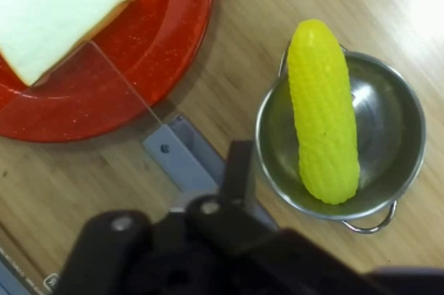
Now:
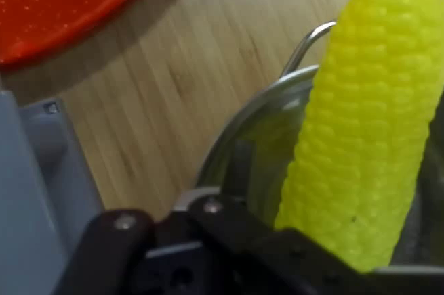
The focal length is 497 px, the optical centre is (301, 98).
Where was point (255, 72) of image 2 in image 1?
[269, 63]
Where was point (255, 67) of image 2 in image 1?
[268, 61]
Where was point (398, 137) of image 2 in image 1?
[329, 98]
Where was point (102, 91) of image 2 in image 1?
[198, 99]
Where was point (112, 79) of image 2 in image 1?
[200, 91]
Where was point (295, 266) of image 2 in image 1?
on the gripper
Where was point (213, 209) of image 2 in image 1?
on the gripper
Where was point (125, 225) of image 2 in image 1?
on the gripper
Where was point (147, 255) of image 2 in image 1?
on the gripper
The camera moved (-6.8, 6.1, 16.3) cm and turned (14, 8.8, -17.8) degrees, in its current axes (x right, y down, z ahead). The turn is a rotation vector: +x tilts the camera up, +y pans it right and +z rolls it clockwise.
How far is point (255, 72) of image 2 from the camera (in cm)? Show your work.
Match in image 1: (269, 63)
Lens distortion: small
Without the rotation = (269, 63) rotated by (-14, -8.8, 17.8) degrees = (185, 164)
Parallax in y = 164 - 72 = 92 px
Pixels from centre = 164 - 98 = 66 px
Depth = (focal length * move down - pixels from centre * move ahead) / parallax = (497 * 6.1 - 66 * 16.3) / 92 = (3031.7 - 1075.8) / 92 = 1955.9 / 92 = 21.3 cm
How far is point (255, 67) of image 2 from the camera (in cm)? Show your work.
Match in image 1: (268, 61)
Lens distortion: small
Without the rotation = (268, 61) rotated by (-14, -8.8, 17.8) degrees = (184, 161)
Parallax in y = 161 - 67 = 94 px
Pixels from centre = 161 - 98 = 63 px
Depth = (focal length * move down - pixels from centre * move ahead) / parallax = (497 * 6.1 - 63 * 16.3) / 94 = (3031.7 - 1026.9) / 94 = 2004.8 / 94 = 21.3 cm
